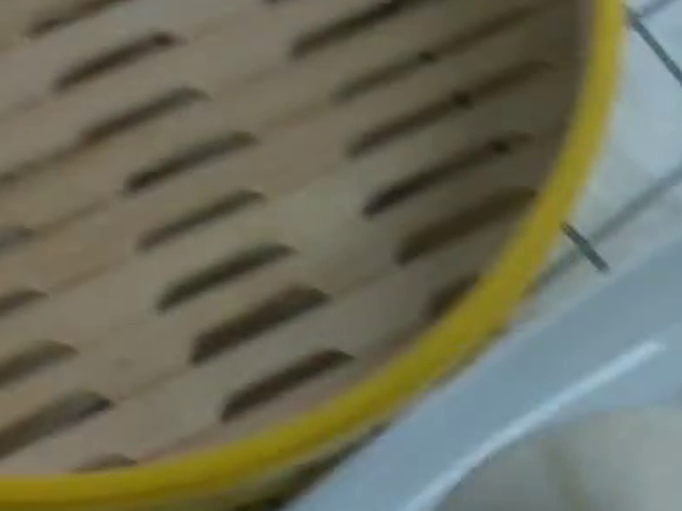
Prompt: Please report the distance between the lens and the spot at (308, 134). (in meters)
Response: 0.365

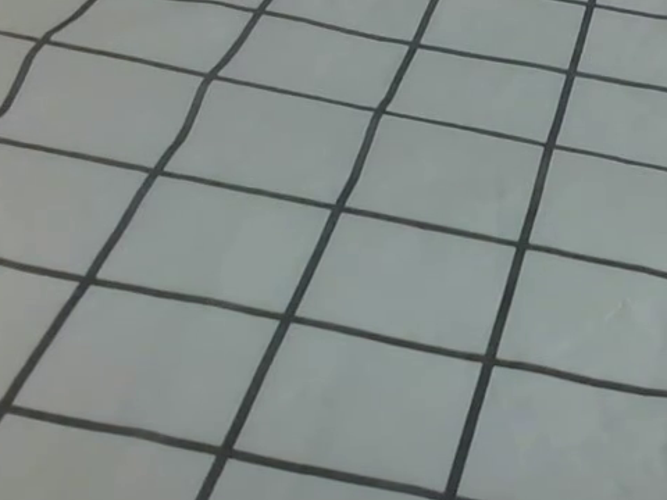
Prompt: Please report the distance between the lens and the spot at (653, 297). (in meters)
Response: 0.302

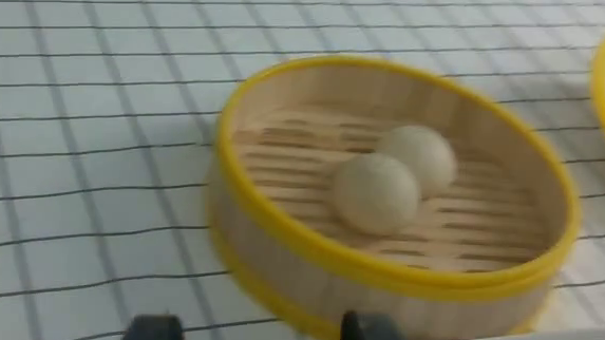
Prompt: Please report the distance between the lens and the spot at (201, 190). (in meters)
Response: 0.631

